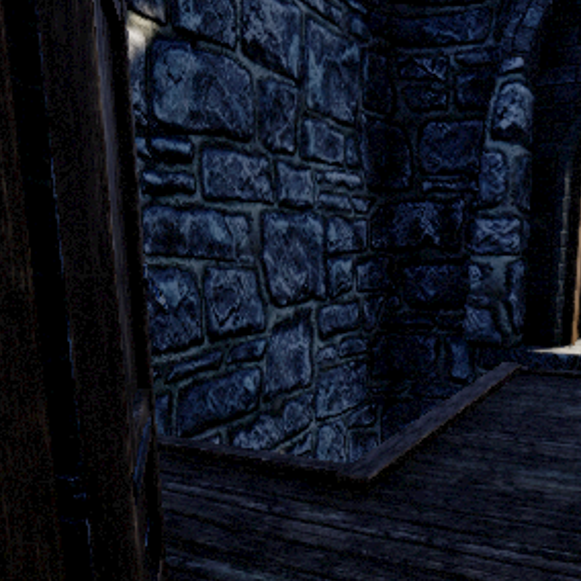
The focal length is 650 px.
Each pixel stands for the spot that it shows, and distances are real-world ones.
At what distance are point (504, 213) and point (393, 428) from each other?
286 centimetres

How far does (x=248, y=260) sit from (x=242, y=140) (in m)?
0.94

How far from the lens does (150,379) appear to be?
204cm

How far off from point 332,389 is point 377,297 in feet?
4.52

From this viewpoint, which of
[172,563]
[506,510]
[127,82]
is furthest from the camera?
[506,510]

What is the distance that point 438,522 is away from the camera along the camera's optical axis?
2.59 metres

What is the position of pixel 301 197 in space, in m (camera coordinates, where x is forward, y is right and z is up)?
(6.26, 0.14, 0.81)

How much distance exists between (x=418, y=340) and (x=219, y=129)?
12.0ft

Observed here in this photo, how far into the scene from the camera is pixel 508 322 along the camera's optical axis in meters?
6.94

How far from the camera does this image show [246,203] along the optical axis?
5.53 m

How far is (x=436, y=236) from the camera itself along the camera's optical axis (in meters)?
7.52

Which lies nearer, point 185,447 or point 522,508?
point 522,508

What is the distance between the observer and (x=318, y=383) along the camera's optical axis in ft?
21.6

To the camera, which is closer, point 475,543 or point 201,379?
point 475,543

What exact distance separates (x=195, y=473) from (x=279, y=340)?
273 centimetres

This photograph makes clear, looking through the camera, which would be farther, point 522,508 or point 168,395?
point 168,395

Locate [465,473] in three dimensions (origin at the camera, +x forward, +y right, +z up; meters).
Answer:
(3.16, 0.90, -0.94)

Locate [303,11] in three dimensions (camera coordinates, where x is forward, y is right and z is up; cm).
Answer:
(625, 17, 241)

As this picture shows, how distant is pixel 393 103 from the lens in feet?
25.0

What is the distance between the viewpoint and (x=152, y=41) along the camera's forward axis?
183 inches

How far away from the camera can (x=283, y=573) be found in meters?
2.23

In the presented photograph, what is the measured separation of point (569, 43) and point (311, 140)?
306 centimetres

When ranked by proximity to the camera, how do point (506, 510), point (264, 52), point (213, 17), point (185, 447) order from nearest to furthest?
point (506, 510) < point (185, 447) < point (213, 17) < point (264, 52)
